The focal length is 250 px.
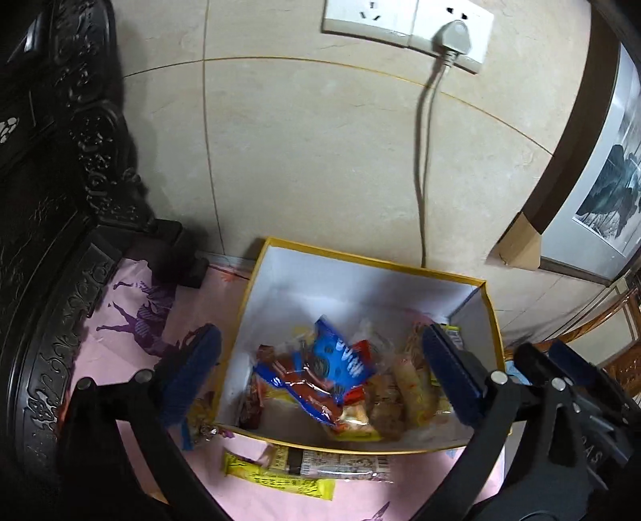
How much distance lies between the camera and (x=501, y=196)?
28.8 cm

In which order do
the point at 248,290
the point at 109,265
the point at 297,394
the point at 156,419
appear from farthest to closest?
1. the point at 109,265
2. the point at 248,290
3. the point at 297,394
4. the point at 156,419

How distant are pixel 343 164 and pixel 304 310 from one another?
0.225 m

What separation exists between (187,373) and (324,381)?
0.581 ft

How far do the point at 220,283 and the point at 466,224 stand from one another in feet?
1.348

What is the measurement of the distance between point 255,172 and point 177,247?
0.151 metres

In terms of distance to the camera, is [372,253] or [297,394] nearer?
[297,394]

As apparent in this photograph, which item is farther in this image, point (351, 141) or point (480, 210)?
point (480, 210)

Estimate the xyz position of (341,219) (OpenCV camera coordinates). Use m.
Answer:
(0.031, -0.053, 0.355)

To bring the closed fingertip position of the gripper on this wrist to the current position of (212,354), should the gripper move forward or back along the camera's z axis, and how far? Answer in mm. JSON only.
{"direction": "back", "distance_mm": 31}

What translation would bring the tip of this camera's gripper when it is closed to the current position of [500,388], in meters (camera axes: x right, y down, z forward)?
(0.062, 0.010, -0.073)

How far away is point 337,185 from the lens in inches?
12.36

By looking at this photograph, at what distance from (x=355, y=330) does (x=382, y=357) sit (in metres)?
0.072

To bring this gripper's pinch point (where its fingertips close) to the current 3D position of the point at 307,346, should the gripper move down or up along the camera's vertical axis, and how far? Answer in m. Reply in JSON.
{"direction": "down", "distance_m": 0.060}

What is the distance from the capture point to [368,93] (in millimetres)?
220

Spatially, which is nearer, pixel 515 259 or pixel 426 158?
pixel 426 158

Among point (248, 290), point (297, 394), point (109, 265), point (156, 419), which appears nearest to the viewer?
point (156, 419)

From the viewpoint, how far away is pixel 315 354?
24.0 centimetres

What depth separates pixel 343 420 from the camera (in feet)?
0.710

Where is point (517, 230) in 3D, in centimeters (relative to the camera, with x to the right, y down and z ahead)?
(31.9, -4.0, 30.3)

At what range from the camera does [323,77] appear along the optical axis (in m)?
0.210

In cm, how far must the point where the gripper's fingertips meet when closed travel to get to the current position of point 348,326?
25.7

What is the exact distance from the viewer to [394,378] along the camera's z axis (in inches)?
11.06

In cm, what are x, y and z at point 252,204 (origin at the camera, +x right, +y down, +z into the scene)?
(-9.8, -7.5, 34.6)

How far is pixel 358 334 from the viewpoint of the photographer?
345mm

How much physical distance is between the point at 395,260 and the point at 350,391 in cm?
24.3

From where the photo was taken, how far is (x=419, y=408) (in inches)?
9.50
